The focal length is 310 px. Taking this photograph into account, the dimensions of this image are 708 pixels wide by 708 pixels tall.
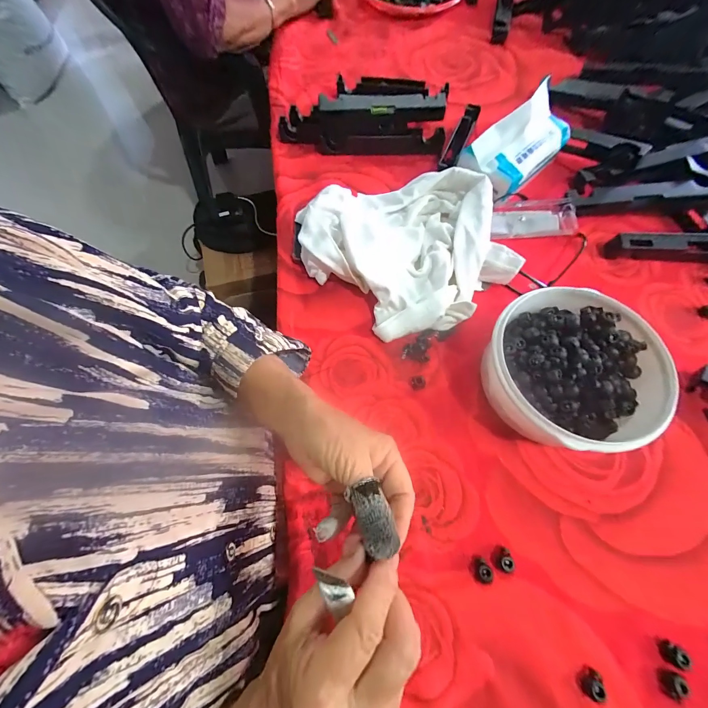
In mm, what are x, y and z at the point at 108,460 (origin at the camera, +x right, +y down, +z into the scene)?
(-131, 57, 166)

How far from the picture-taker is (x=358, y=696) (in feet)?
0.516

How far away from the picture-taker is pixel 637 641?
0.266 m

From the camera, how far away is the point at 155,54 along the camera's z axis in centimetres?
61.4

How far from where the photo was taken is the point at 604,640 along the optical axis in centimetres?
26.5

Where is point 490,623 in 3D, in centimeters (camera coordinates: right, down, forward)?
(11.9, 23.5, 27.1)

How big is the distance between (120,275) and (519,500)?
0.405 meters

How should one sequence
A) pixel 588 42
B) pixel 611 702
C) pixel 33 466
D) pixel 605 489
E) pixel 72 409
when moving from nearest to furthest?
1. pixel 33 466
2. pixel 72 409
3. pixel 611 702
4. pixel 605 489
5. pixel 588 42

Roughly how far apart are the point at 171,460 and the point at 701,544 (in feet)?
1.533

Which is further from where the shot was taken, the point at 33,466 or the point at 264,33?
the point at 264,33

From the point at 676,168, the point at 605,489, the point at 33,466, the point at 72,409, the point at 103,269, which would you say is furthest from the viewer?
the point at 676,168

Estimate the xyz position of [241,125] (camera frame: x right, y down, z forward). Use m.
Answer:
(-0.276, -0.560, 0.760)

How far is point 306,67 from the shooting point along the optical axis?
1.958ft

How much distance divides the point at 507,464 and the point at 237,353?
0.963 ft

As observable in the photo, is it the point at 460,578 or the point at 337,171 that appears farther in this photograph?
the point at 337,171

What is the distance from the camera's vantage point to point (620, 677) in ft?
0.838

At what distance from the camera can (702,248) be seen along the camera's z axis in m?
0.394

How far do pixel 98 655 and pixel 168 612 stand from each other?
0.036m

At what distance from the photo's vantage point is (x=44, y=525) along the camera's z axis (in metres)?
0.134

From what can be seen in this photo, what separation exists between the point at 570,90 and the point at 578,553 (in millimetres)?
678

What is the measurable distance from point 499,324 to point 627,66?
1.948ft

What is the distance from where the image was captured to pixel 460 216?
15.68 inches

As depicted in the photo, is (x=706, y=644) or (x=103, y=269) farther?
(x=706, y=644)
